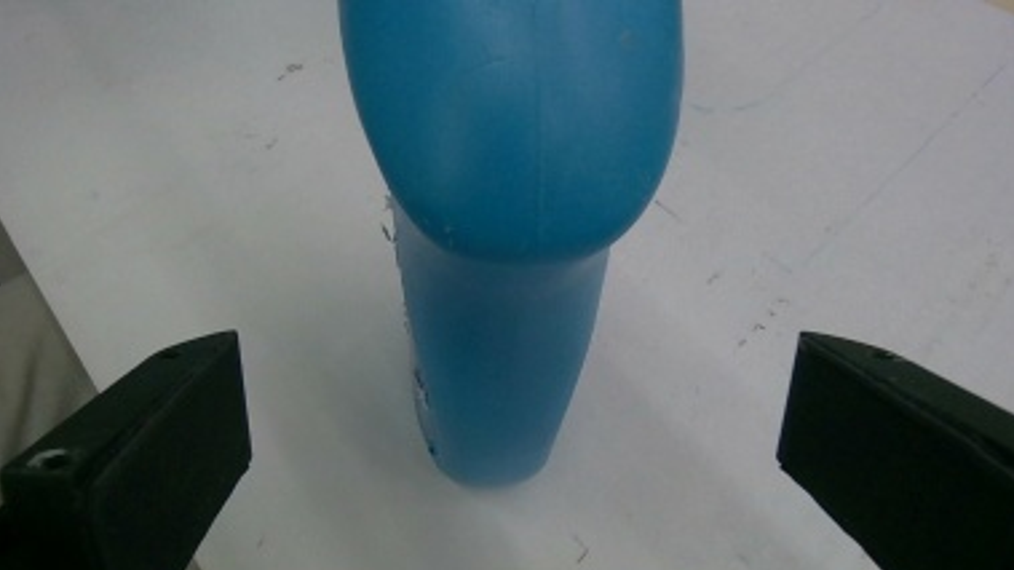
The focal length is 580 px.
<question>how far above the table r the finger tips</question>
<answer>The tool tip's height over the table is 4.3 inches.</answer>
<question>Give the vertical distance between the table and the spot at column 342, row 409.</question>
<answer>The spot at column 342, row 409 is 0.0 inches above the table.</answer>
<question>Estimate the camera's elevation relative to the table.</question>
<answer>The camera is 8.3 inches above the table.</answer>
